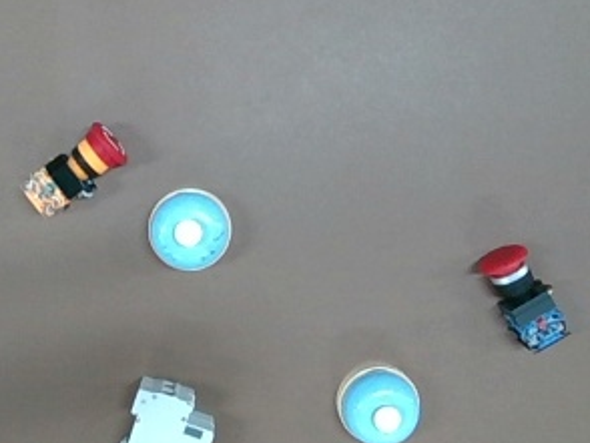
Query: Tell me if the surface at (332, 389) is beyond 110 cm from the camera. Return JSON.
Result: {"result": false}
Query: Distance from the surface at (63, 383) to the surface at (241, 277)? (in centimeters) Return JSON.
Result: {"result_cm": 16.7}
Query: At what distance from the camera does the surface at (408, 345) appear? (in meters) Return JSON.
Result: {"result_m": 0.632}
